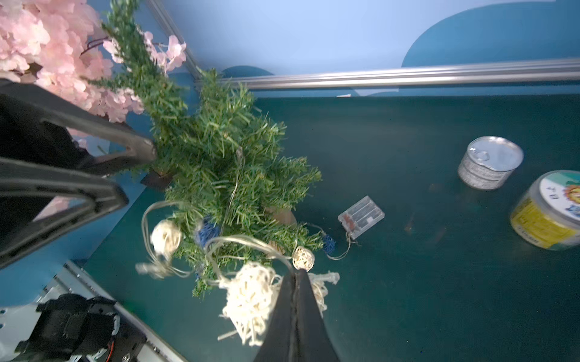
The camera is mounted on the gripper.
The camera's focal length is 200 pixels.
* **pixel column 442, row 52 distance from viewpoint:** 0.496 m.
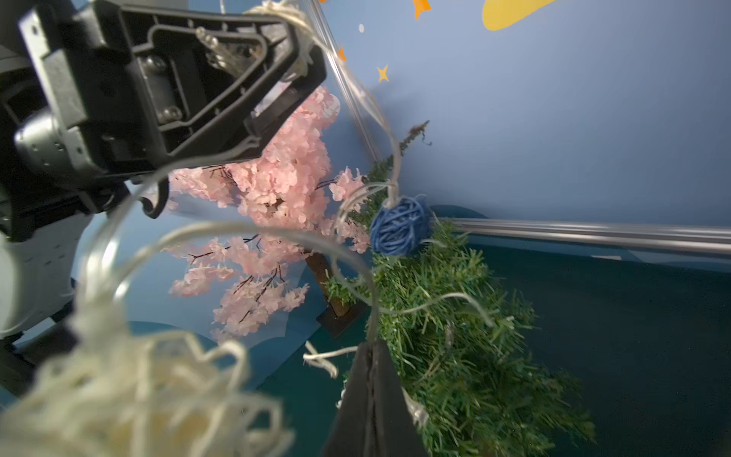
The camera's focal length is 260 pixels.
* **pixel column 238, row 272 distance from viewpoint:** 0.502 m.
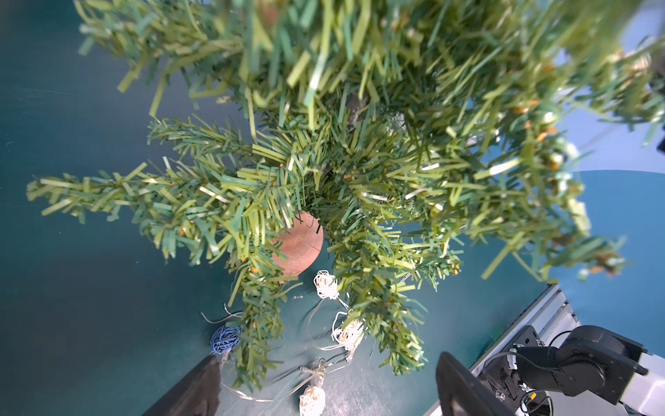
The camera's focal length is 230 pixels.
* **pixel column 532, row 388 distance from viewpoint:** 0.371 m.
